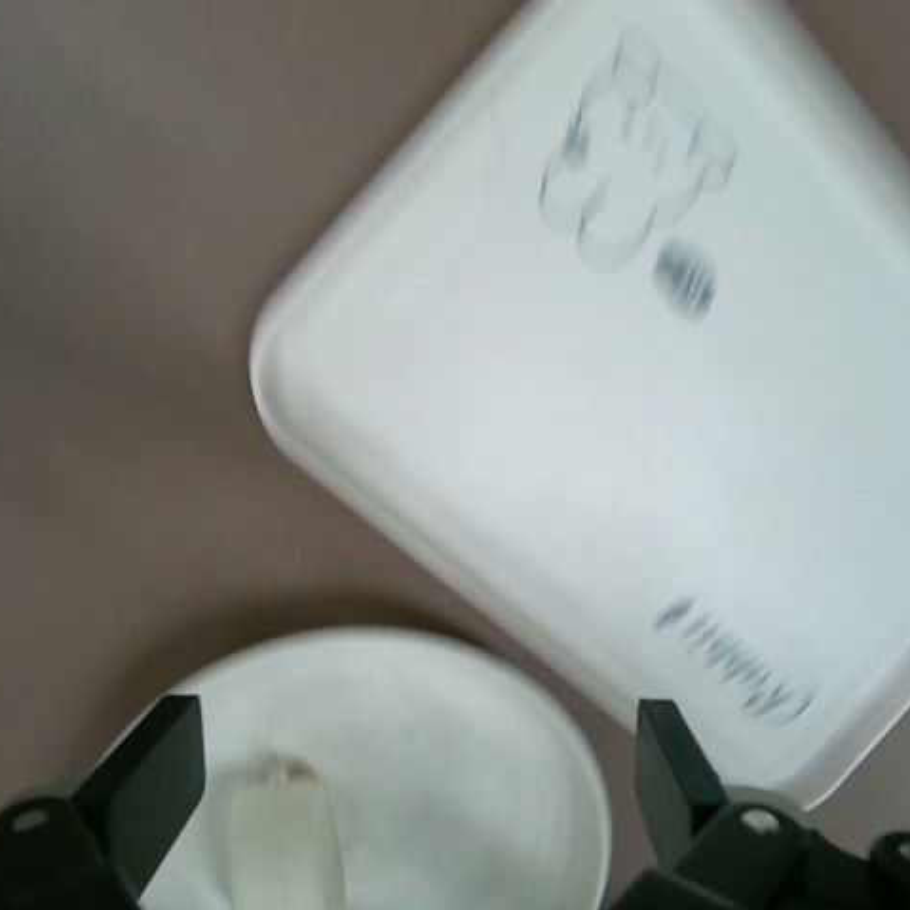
What's the left-right separation from the fingertips to the plate near [466, 783]? Give it in cm.

1.0 centimeters to the right, more or less.

How far ahead of your fingertips is the plate near [466, 783], counting only the way the gripper faces? Give it in cm.

About 12.2 centimeters.

